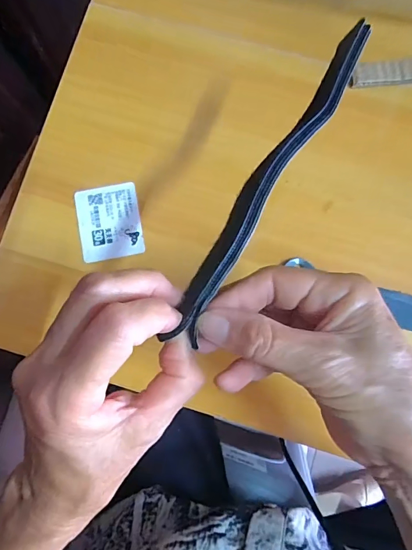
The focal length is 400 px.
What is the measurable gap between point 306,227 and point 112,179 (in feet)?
0.539

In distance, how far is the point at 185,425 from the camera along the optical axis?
1.410 ft

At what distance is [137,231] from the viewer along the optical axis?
0.325m

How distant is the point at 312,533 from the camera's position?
31.1 centimetres

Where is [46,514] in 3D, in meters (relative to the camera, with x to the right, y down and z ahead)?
(-0.076, 0.114, 0.191)

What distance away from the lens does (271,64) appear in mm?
344

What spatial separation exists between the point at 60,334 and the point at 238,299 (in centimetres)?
8.4

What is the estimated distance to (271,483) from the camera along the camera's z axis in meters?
0.499

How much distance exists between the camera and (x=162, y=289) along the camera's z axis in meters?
0.190

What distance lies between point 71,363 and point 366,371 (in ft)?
0.401

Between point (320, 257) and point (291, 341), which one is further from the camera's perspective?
point (320, 257)

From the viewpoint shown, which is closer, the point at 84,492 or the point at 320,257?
the point at 84,492

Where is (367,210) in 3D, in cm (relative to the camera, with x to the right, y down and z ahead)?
(13.0, -5.2, 32.2)

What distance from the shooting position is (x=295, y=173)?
1.099 ft

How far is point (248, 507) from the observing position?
0.311 metres

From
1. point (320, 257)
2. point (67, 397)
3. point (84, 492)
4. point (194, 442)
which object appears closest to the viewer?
point (67, 397)

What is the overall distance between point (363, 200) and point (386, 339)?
0.586 feet

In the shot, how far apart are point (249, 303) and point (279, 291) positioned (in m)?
0.016

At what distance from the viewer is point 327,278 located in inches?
7.64

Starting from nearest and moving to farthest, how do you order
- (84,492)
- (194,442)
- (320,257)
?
(84,492), (320,257), (194,442)

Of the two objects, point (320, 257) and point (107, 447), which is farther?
point (320, 257)

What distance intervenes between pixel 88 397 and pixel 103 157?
22.9 cm

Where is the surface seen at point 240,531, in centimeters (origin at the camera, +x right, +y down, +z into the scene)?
(2.5, 18.4, 28.8)
